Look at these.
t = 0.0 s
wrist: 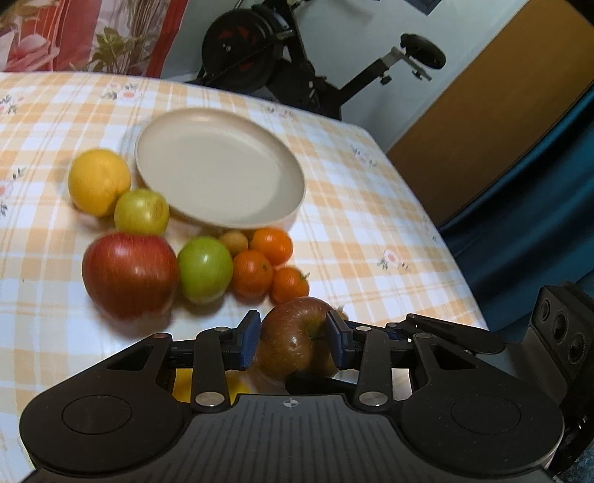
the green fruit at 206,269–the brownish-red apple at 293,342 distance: 0.082 meters
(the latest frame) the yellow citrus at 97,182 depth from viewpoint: 0.170 meters
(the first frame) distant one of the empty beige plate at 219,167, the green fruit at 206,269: the empty beige plate
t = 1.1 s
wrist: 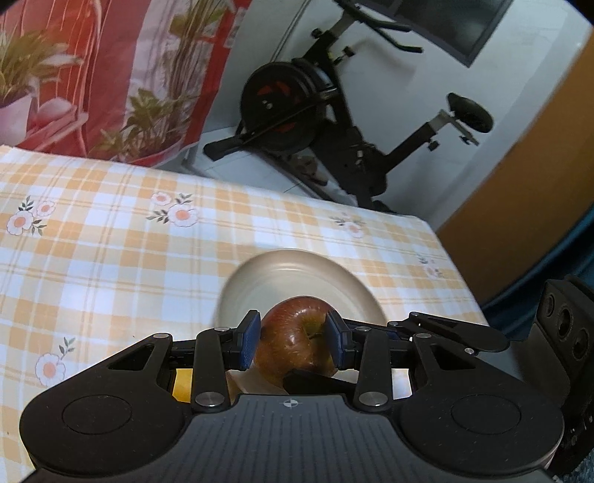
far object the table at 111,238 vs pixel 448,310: pixel 448,310
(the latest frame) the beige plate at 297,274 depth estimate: 0.321 meters
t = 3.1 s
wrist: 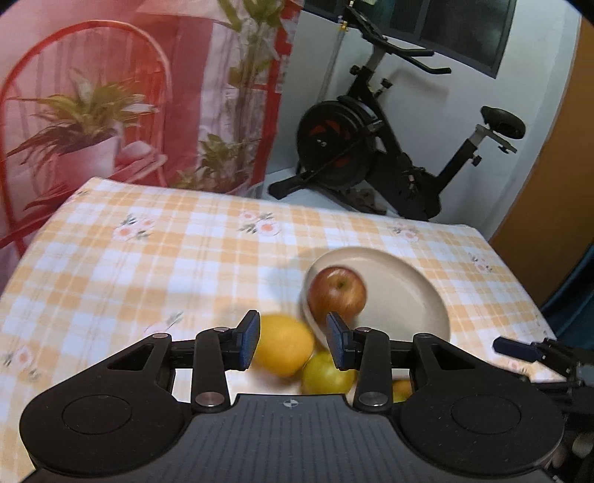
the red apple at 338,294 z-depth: 0.269 meters
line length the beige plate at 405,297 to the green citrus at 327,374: 0.194 meters
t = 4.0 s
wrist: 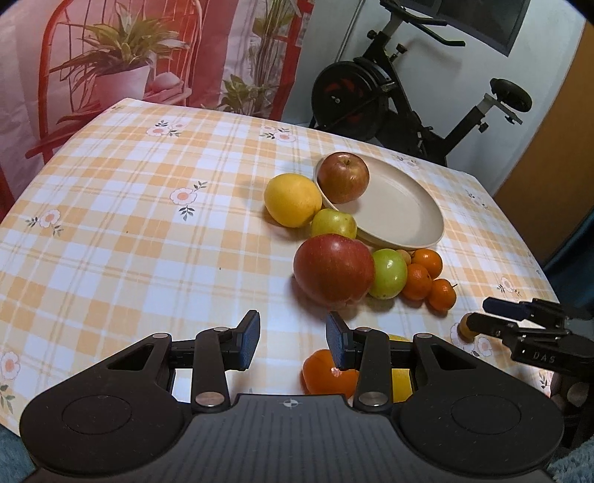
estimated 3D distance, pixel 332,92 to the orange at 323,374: 1.502 meters
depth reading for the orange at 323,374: 0.177 meters
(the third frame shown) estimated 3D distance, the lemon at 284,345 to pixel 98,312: 0.208 meters
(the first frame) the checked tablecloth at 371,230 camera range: 0.383 meters
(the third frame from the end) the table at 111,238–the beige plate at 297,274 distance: 0.216 meters
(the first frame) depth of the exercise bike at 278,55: 1.052 meters
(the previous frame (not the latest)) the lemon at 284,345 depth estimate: 0.225 meters
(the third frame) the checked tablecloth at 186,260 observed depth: 0.337 meters
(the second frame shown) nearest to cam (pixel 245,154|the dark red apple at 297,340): the dark red apple at 297,340
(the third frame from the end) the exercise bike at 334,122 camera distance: 1.123 meters
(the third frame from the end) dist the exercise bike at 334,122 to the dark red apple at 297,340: 1.167 meters
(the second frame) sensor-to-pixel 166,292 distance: 0.249 meters
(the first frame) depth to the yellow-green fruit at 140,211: 0.182 meters
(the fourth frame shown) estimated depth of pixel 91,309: 0.186 meters
